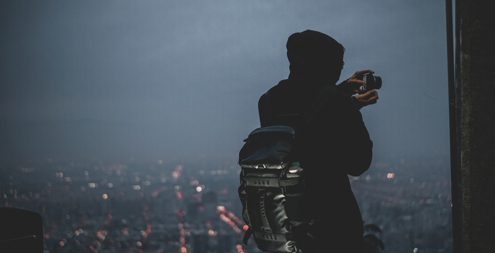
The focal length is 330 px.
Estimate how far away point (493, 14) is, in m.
1.46
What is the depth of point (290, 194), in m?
1.43
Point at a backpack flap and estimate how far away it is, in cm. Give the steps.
Position in the image: (267, 151)
Edges: (244, 172), (292, 127)
Apparent size = √((292 − 244)² + (172 − 127)²) = 66 px
Real size ≈ 30.0 cm
Depth = focal length × real size / apparent size = 330 × 30.0 / 66 = 150.0 cm
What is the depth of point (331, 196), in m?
1.47
